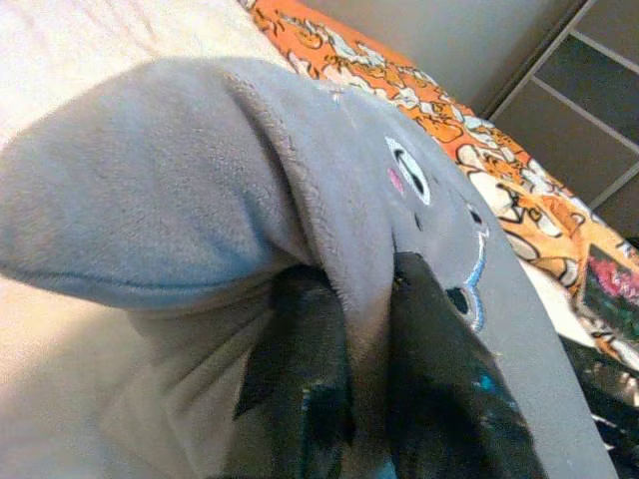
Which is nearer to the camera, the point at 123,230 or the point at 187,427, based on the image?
the point at 123,230

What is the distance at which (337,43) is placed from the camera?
1079 mm

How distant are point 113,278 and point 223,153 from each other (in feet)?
0.10

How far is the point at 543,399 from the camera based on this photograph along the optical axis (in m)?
0.12

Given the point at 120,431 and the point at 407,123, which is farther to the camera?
the point at 120,431

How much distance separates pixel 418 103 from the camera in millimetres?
1038

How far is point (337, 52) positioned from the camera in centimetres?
101.1

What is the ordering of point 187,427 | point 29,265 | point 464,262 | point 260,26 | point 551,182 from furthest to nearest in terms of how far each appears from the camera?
point 551,182 → point 260,26 → point 464,262 → point 187,427 → point 29,265

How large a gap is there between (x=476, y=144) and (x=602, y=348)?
590mm

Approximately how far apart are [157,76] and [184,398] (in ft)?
0.26

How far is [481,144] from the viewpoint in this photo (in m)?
1.05

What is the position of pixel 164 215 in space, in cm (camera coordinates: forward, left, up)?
(7.4, 2.8, 0.5)

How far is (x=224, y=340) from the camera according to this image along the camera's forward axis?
0.310 feet

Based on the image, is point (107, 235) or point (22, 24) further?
point (22, 24)

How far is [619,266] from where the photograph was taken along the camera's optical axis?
782mm

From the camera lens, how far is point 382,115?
15.0 cm

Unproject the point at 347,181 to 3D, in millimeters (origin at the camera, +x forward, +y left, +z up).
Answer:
(90, -6, 13)

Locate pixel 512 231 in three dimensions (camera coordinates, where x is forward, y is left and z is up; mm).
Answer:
(683, -317, 17)

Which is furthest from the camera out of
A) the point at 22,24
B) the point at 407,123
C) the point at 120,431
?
the point at 22,24

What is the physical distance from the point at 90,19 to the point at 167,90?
1.960 feet

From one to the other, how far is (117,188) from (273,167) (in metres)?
0.03

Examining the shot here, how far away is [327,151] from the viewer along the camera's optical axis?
9.0cm
